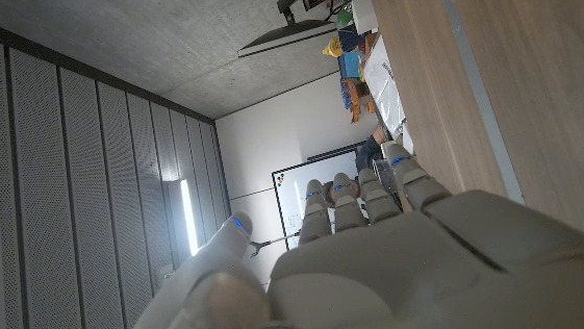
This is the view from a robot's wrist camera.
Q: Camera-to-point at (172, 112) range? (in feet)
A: 6.8
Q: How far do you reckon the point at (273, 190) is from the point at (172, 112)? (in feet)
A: 3.9
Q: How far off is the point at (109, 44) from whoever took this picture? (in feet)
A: 4.4
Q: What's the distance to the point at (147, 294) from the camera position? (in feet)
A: 4.7
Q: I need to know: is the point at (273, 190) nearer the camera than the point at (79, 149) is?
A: No
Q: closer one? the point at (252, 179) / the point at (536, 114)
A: point at (536, 114)
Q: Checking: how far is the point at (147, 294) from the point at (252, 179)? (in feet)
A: 4.4
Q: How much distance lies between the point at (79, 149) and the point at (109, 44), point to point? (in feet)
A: 1.9
